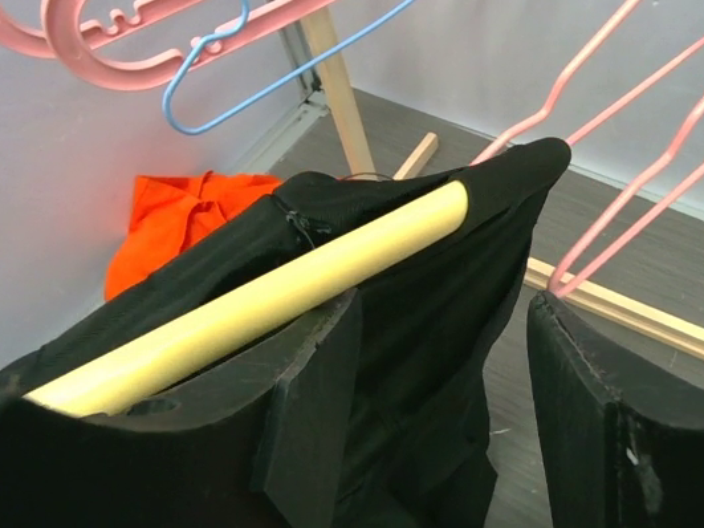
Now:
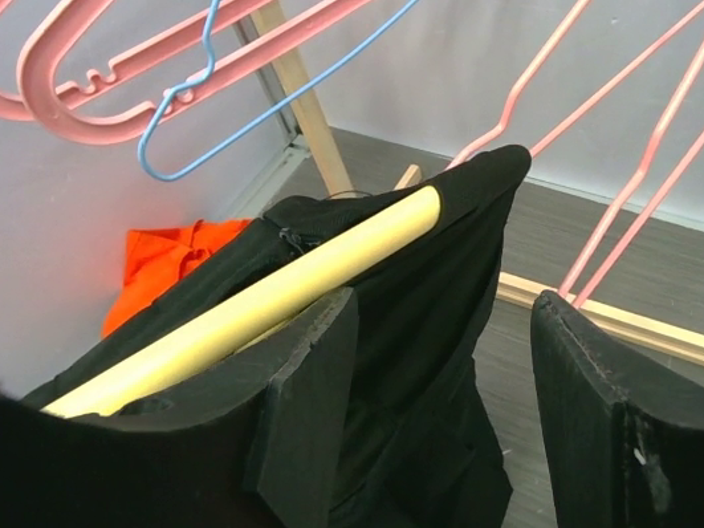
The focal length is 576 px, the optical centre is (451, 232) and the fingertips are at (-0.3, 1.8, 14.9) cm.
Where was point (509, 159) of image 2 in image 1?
[548, 155]
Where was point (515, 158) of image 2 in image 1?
[554, 154]
